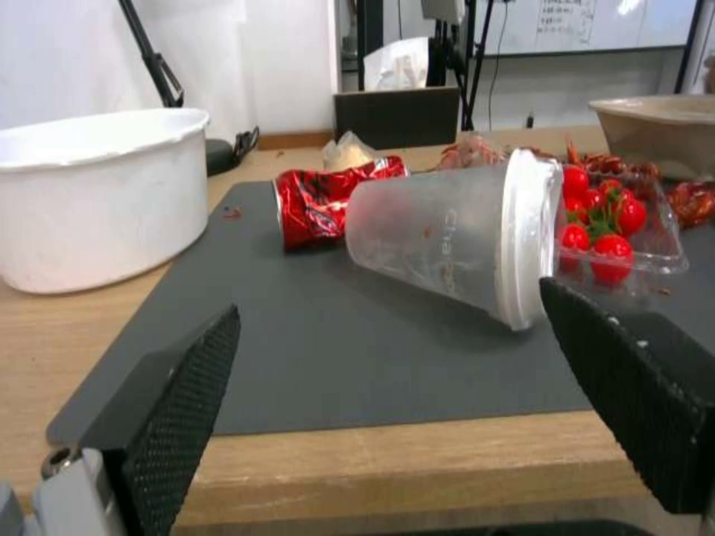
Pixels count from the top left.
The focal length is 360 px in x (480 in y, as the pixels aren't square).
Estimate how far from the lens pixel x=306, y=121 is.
27.5 inches
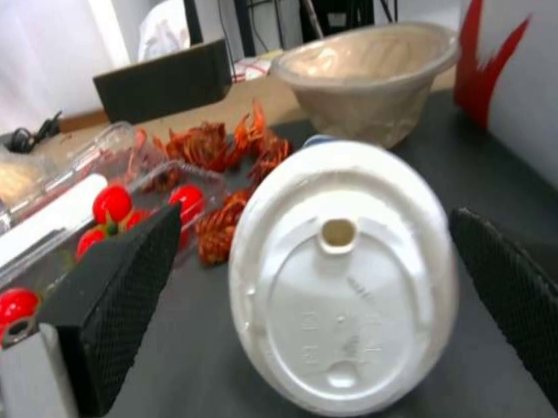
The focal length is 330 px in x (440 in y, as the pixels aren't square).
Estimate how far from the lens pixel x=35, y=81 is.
28.6 inches
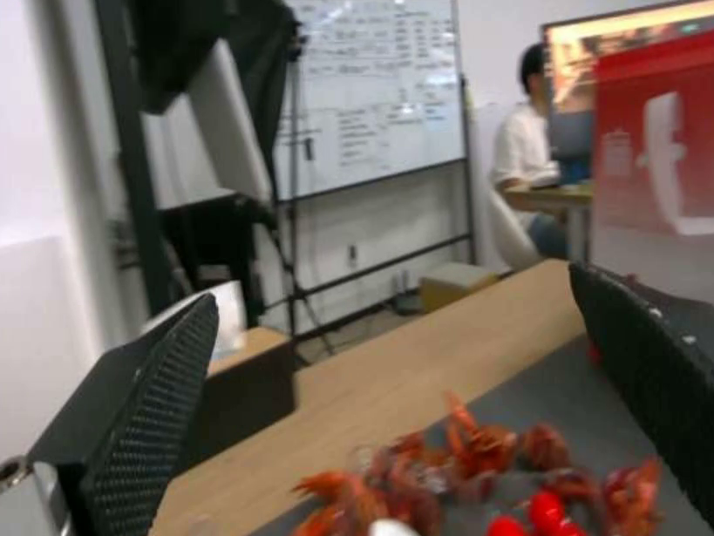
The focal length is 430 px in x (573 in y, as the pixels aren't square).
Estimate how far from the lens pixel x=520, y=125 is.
82.9 inches
